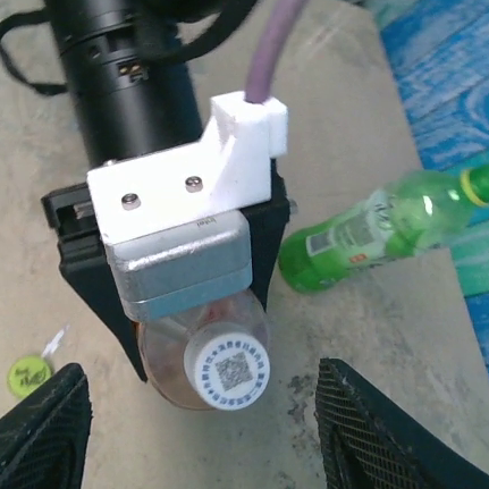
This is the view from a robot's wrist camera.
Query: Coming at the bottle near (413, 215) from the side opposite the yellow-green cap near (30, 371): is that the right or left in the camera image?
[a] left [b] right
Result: b
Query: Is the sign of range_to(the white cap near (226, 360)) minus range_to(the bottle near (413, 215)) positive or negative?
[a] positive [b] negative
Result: b
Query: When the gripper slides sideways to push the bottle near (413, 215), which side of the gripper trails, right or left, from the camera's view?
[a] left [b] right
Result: a
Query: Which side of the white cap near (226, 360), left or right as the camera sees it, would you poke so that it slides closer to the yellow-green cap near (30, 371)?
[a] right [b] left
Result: a
